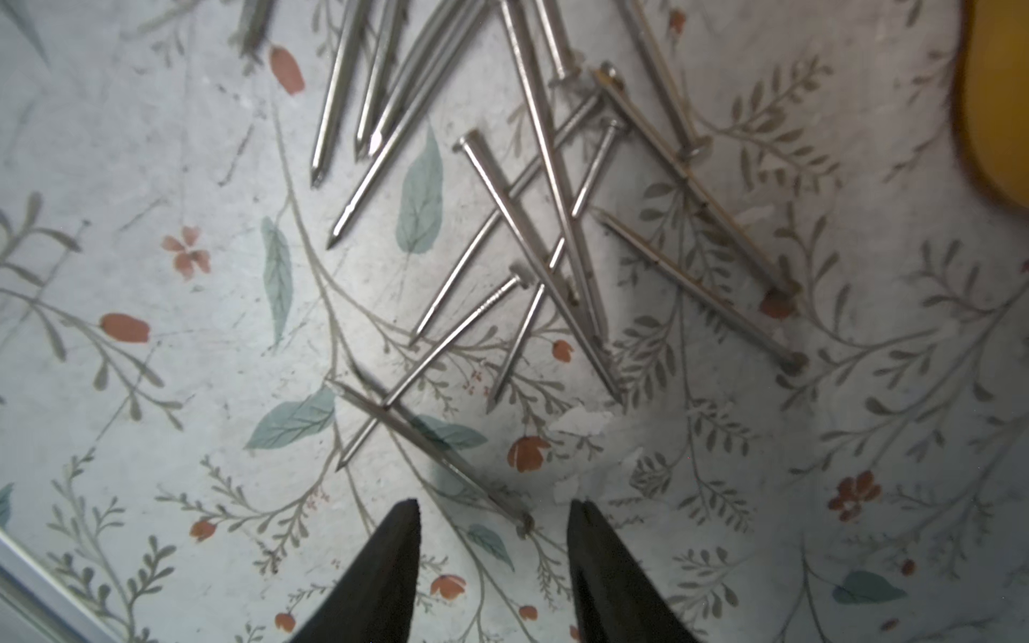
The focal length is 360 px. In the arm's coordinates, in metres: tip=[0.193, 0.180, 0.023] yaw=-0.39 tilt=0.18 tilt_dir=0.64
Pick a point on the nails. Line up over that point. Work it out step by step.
Nails: pixel (543, 266)
Spot straight below the gripper: (497, 471)
Error right in the image ≈ 0.011 m
Error up in the image ≈ 0.061 m
Image right, in the arm's axes = (cos(yaw), sin(yaw)) = (cos(-0.39), sin(-0.39)) = (0.925, -0.380)
Image up, in the arm's axes = (-sin(yaw), cos(yaw)) = (0.380, 0.925)
Move = error right × image right + error up × image up = 0.011 × (0.925, -0.380) + 0.061 × (0.380, 0.925) = (0.033, 0.052) m
Goal = tip + move = (0.193, 0.180) + (0.033, 0.052) = (0.226, 0.232) m
Distance to move = √(0.033² + 0.052²) = 0.062 m
Lined up before the move (within 0.02 m)? 0.062 ≥ 0.02, so no
